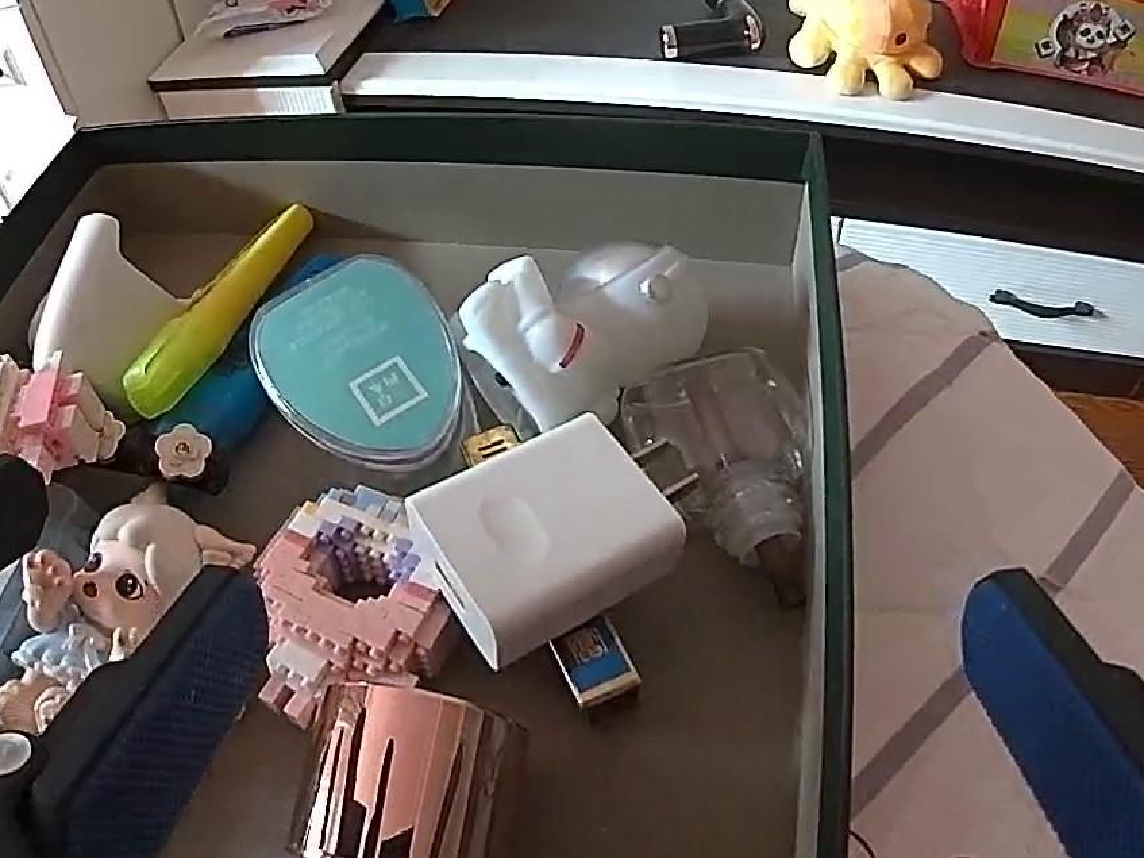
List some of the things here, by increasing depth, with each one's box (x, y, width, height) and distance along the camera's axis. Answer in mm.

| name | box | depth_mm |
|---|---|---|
| white power adapter | [407, 413, 279, 256] | 166 |
| small matchbox | [550, 615, 92, 96] | 170 |
| pink block toy | [254, 489, 201, 238] | 188 |
| white dog figurine | [458, 242, 250, 190] | 209 |
| clear glass bottle | [617, 349, 191, 256] | 210 |
| teal oval case | [249, 255, 214, 211] | 212 |
| yellow highlighter | [122, 204, 191, 215] | 224 |

